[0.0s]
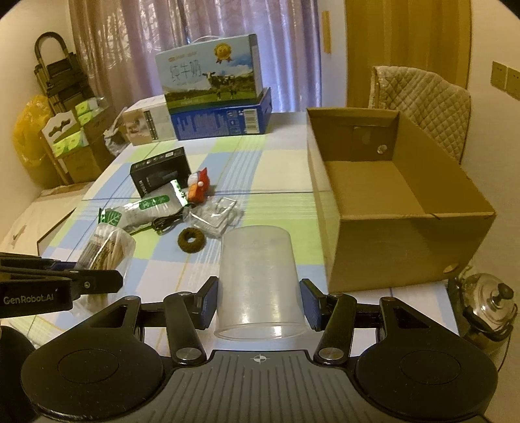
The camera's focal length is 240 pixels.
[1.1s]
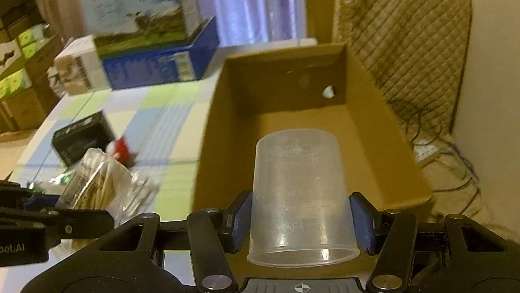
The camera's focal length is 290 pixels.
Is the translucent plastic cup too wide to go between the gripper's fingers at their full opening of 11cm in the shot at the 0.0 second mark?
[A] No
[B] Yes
A

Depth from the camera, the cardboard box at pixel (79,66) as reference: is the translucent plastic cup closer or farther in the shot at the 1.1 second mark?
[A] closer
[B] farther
A

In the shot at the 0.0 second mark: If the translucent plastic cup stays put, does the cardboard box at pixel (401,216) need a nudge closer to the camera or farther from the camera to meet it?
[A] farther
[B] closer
B

